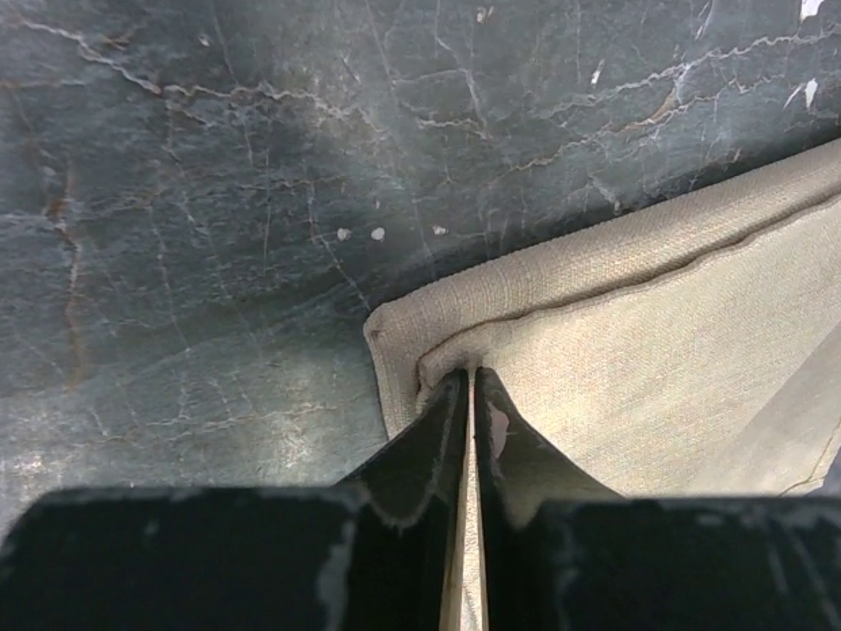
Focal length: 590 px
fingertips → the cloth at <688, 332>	3.0 inches
